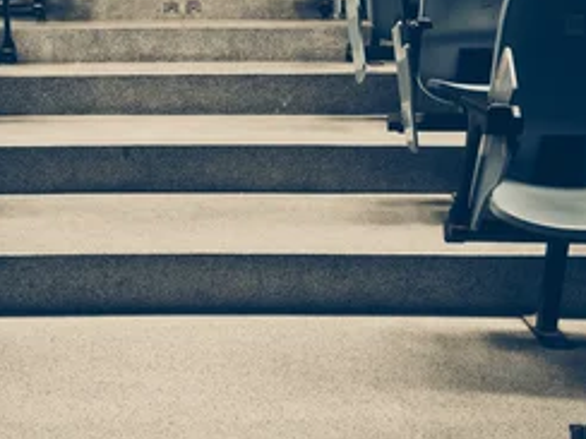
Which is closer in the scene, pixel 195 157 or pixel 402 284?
pixel 402 284

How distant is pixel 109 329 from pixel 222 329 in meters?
0.26

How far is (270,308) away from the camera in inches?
97.3

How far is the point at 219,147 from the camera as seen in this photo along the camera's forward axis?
3.00 m

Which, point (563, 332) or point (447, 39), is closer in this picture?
point (563, 332)

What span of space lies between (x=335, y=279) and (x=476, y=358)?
0.41 metres

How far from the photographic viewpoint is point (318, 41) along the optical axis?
4106 millimetres

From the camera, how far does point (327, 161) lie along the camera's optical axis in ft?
9.98

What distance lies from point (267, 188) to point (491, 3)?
0.79m

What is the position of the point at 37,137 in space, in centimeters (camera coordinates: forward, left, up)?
(310, 78, 25)

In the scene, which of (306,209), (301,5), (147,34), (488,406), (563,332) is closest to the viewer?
(488,406)

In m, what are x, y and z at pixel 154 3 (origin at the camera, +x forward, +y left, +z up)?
(4.84, 0.65, 1.00)

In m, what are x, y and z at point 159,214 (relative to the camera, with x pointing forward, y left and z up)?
(2.76, 0.36, 0.01)

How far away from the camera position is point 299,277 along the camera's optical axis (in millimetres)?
2455

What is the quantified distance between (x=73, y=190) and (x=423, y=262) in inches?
42.9

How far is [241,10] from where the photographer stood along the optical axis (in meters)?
4.82

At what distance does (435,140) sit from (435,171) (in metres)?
0.15

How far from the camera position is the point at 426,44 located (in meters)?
2.91

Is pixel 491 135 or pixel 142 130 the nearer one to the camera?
pixel 491 135

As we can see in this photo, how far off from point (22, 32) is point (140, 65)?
551mm

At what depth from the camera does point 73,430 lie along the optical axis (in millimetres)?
1826

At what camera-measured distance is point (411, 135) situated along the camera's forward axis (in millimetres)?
2739

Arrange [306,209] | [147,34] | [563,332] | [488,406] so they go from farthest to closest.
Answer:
[147,34] → [306,209] → [563,332] → [488,406]
